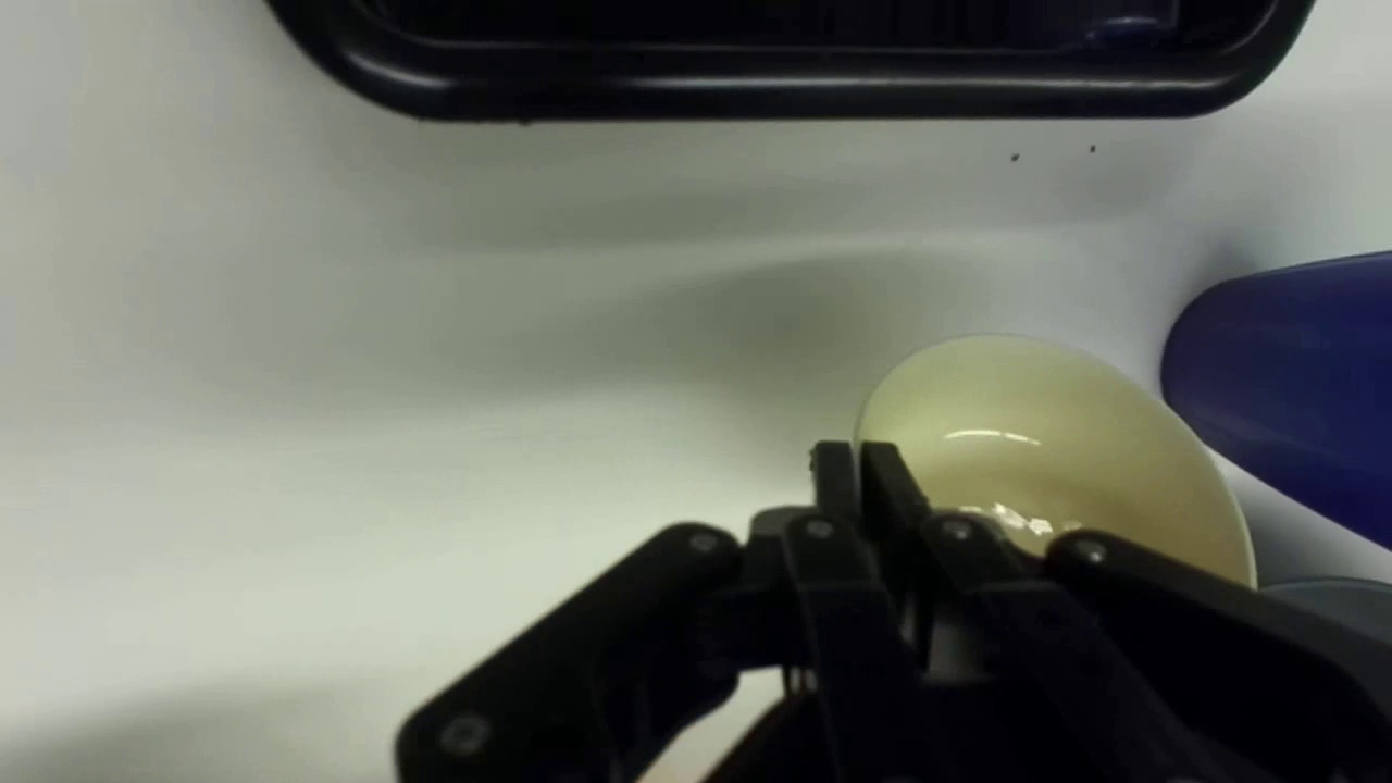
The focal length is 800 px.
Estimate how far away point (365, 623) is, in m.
0.203
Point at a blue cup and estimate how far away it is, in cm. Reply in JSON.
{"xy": [1294, 381], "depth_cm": 18.9}
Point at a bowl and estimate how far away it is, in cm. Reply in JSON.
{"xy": [1044, 435], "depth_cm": 18.6}
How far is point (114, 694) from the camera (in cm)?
19.2
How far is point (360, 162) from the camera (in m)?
0.181
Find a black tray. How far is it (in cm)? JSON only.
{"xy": [806, 99], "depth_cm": 17.4}
